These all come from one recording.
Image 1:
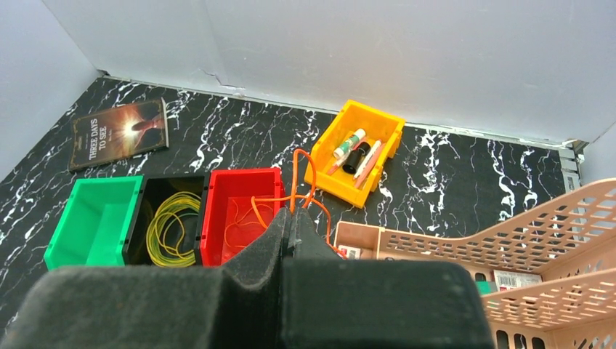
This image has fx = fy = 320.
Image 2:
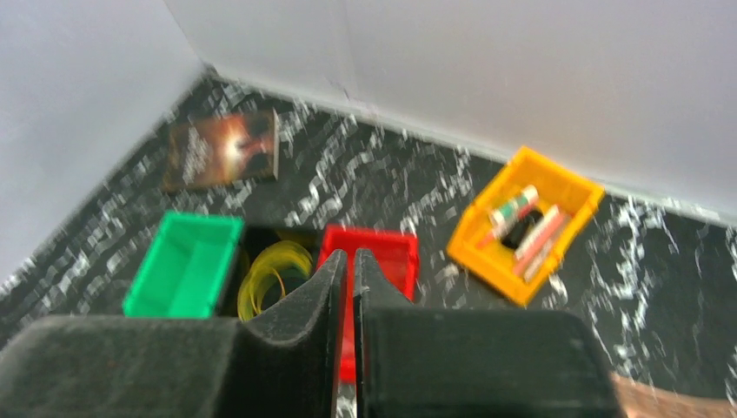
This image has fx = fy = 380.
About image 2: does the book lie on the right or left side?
left
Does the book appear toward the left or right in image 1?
left
